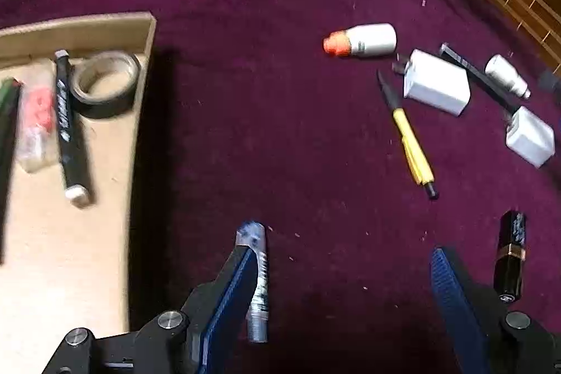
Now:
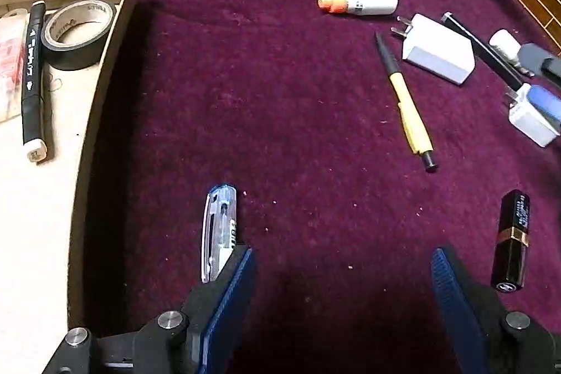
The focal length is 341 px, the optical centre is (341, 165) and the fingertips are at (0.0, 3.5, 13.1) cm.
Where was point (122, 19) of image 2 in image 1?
[145, 70]
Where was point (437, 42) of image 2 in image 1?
[435, 77]
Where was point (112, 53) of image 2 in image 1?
[140, 103]
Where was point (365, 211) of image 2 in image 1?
[376, 239]
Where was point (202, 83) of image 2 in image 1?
[225, 129]
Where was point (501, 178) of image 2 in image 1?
[499, 199]
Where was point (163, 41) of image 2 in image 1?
[185, 90]
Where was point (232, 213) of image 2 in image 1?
[261, 246]
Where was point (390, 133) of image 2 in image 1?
[395, 166]
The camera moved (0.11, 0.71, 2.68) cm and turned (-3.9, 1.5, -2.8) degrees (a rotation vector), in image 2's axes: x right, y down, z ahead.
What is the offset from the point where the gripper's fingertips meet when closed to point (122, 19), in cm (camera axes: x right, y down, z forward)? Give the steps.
In image 1: (145, 70)
Lens distortion: too large to triangulate
Estimated depth ~ 16.8 cm
Right of the camera ~ -13.8 cm
Down from the camera ~ -9.2 cm
From the fingertips = (right, down, depth) - fingertips = (-13.8, -9.2, 16.8) - (0.0, 3.5, 13.1) = (-13.8, -12.7, 3.7) cm
Between the fingers? no
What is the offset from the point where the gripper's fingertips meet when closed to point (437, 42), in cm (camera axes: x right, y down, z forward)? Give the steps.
In image 1: (435, 77)
Lens distortion: too large to triangulate
Estimated depth ~ 25.9 cm
Right of the camera ~ 7.9 cm
Down from the camera ~ -10.0 cm
From the fingertips = (right, down, depth) - fingertips = (7.9, -10.0, 25.9) - (0.0, 3.5, 13.1) = (7.9, -13.5, 12.8) cm
Between the fingers? no
